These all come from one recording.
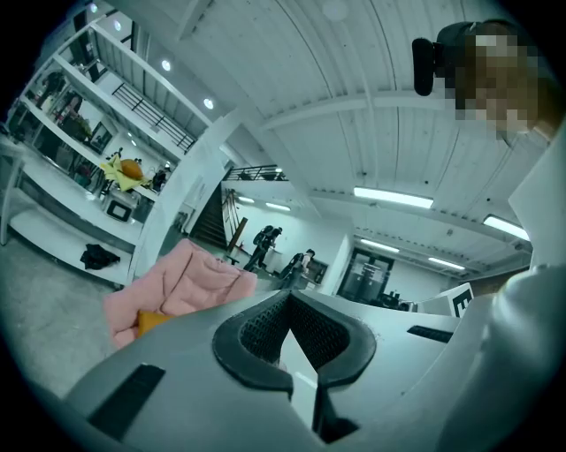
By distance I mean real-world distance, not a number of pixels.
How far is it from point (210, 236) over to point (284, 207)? 2.72 meters
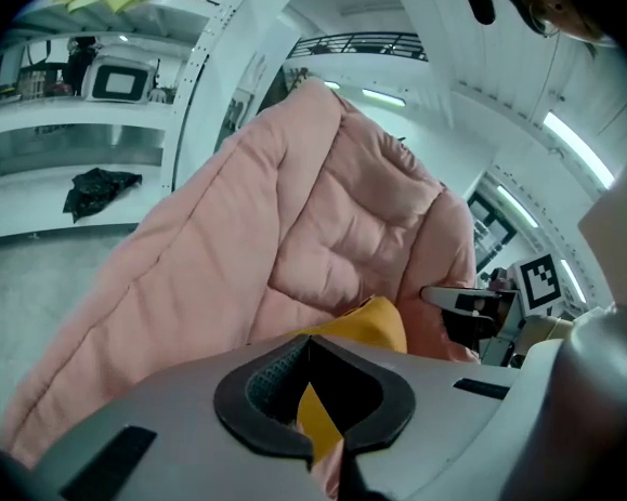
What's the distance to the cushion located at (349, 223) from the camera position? 0.40 meters
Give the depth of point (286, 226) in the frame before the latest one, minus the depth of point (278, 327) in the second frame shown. 4.41 meters
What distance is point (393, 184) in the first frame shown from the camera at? 1.87 meters
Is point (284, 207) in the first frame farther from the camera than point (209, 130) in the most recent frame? yes
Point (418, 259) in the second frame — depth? 0.43 meters
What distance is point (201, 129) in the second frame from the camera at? 0.73 meters
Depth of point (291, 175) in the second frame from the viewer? 0.27 meters
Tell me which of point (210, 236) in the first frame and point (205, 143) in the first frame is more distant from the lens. point (210, 236) in the first frame
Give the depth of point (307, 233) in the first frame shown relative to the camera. 4.30 meters
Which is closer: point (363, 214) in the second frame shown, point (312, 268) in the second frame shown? point (312, 268) in the second frame shown
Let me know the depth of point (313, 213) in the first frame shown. 4.48 meters
